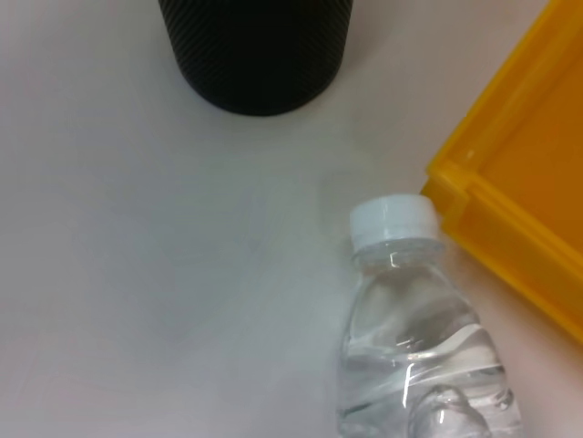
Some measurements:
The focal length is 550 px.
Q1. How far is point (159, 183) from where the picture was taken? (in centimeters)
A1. approximately 23.8 cm

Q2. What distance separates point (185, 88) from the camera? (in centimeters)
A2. approximately 25.3 cm

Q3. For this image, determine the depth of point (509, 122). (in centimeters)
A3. approximately 16.8 cm

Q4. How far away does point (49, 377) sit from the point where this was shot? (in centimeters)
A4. approximately 21.2 cm

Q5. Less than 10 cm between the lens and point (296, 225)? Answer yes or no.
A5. no

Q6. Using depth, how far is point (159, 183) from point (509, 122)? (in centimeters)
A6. approximately 14.2 cm

